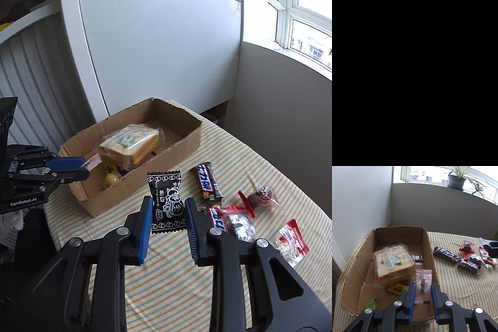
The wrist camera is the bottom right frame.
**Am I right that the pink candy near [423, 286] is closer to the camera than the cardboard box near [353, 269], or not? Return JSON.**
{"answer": true}

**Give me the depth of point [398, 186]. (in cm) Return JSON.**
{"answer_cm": 63.6}

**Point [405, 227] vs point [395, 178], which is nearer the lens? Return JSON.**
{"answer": "point [405, 227]"}

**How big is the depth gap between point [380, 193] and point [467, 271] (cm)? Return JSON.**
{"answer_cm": 20.5}

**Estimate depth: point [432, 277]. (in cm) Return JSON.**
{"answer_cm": 18.2}

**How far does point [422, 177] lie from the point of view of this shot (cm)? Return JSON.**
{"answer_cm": 119.0}

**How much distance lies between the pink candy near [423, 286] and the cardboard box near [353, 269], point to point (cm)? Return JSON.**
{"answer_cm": 15.6}

